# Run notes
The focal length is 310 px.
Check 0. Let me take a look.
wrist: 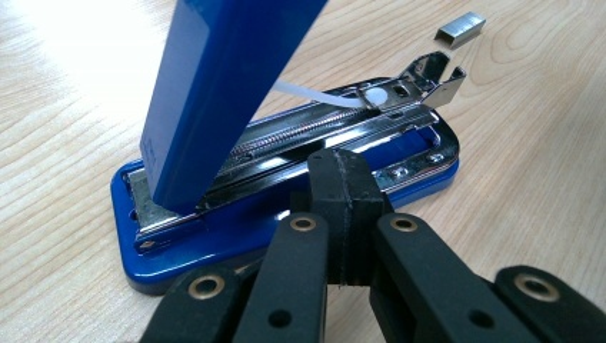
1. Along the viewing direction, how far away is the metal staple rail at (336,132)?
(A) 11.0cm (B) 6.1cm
A
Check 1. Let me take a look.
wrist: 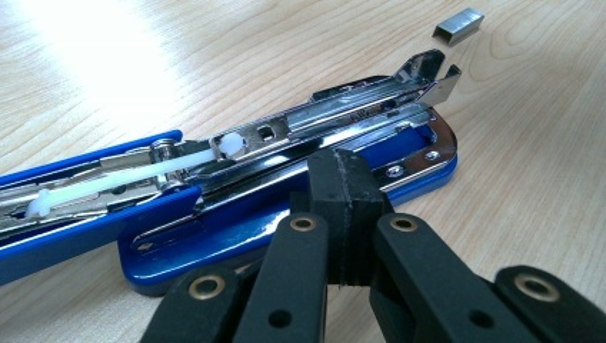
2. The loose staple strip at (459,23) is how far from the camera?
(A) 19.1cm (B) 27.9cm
A
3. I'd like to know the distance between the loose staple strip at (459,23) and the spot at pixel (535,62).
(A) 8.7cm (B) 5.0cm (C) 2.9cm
B
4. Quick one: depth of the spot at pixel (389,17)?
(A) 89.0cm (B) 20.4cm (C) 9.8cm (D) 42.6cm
B
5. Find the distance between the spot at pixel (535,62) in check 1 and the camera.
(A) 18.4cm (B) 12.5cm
A
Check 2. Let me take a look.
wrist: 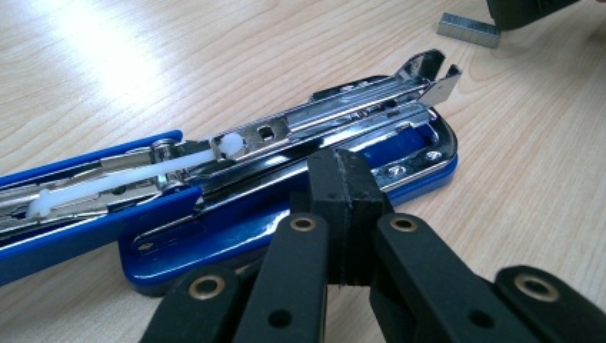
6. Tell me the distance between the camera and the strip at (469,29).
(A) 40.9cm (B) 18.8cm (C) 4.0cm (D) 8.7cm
B
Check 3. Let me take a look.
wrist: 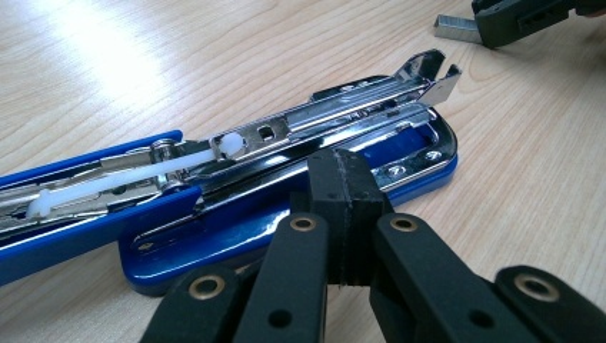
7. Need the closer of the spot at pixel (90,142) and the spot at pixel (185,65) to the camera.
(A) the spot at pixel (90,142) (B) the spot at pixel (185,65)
A
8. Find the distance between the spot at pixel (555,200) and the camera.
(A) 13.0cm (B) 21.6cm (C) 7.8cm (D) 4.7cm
A
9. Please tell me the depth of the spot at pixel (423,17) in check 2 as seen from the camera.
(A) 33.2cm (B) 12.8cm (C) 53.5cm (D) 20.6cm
D
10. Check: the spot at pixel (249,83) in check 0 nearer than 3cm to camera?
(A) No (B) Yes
A
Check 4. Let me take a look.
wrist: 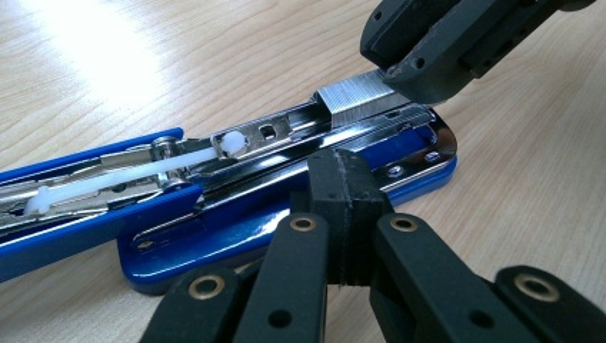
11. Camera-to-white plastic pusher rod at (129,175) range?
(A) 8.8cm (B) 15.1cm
A
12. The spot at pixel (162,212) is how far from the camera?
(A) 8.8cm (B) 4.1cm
A
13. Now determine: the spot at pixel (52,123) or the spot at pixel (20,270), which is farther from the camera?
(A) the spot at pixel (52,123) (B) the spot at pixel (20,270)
A
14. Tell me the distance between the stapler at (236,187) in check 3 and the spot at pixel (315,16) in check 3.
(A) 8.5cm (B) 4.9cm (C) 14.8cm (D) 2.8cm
C
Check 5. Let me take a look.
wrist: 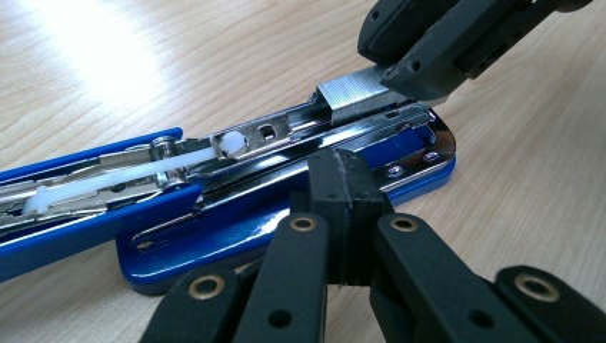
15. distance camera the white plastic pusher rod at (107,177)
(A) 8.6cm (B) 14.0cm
A
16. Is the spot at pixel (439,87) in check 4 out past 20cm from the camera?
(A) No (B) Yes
A
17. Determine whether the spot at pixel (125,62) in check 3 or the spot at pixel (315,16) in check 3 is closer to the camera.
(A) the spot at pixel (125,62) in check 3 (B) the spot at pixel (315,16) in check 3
A
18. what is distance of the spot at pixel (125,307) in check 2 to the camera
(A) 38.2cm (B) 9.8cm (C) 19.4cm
B
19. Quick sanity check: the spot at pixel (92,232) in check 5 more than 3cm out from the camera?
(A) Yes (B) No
A
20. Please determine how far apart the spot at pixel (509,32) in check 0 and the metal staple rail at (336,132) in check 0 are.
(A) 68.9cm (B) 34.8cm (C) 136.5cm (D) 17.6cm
D
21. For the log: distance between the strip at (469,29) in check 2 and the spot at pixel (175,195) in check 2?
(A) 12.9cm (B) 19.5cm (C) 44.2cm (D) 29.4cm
B
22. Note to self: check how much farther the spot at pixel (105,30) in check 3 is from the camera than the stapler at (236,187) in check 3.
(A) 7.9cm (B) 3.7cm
A
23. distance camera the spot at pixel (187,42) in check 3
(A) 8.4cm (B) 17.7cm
B
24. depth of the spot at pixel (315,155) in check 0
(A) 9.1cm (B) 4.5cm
A
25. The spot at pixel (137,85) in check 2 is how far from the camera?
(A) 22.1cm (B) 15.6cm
B
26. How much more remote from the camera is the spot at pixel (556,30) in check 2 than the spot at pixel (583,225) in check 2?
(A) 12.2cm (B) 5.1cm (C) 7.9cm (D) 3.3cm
C
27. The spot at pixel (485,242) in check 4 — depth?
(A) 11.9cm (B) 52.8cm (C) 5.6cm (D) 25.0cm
A
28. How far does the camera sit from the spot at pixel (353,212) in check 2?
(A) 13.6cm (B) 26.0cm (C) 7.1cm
C
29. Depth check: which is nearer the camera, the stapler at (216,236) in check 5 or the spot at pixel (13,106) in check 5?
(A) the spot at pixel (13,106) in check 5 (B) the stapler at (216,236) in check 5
B
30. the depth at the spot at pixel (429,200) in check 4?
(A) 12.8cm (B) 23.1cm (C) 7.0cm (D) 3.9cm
A
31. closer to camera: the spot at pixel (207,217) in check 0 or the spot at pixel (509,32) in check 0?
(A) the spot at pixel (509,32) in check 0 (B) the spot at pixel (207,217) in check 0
B
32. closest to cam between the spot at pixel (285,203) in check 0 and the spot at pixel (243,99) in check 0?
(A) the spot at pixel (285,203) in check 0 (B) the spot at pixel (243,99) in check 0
B
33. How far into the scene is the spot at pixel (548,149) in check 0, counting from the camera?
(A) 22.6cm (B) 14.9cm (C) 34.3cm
B
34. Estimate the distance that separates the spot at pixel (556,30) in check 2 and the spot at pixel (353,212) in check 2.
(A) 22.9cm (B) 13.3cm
A
